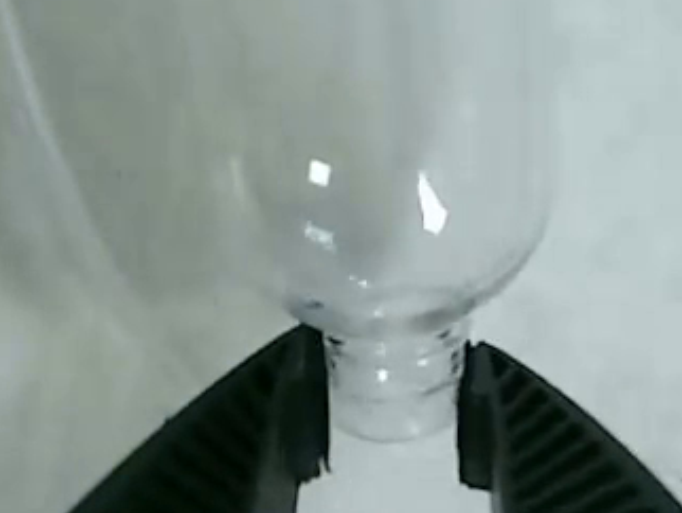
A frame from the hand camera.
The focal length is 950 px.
Q: Guess how far the point at (18, 34) is from the lens. (Unit: cm)
A: ~13.0 cm.
Q: The point at (94, 115) from the point at (570, 113), distance in cm?
A: ~6.8 cm.
Q: Along the viewing direction, how far away is the point at (558, 382) in cm?
A: ~15.1 cm.
Q: From where this photo was taken, how far away is the point at (611, 266) in cm?
A: ~14.8 cm.
Q: Find out if the point at (267, 56) is farther than 30 cm from the camera
(yes/no)
A: No.
Q: How far do you reckon the point at (558, 382) is from the point at (18, 34) in cm?
A: ~9.3 cm.
